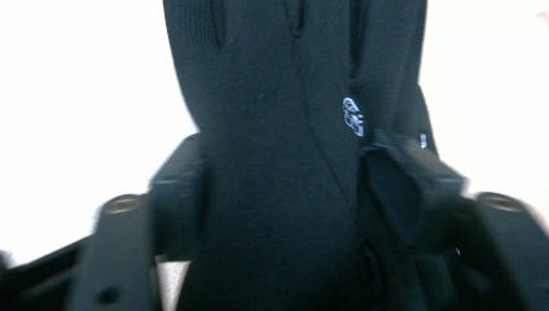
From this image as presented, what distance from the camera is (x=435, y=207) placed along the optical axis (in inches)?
2.92

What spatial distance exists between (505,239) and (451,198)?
16mm

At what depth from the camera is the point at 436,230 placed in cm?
7.6

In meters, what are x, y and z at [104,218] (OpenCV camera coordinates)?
(-0.041, 0.015, 0.067)

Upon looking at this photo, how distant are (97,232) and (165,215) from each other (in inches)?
0.67

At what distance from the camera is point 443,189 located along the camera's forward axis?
74mm

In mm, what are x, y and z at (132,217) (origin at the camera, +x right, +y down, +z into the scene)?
(-34, 15, 68)

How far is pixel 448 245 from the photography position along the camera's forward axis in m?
0.077

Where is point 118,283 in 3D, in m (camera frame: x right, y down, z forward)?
(-0.029, 0.024, 0.052)

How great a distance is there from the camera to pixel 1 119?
0.388ft

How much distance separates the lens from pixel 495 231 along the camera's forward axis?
62 millimetres

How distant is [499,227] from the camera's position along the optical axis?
0.208ft

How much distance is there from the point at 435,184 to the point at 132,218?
0.254ft

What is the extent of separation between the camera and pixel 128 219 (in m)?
0.067

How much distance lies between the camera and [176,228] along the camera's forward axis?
7.8 cm
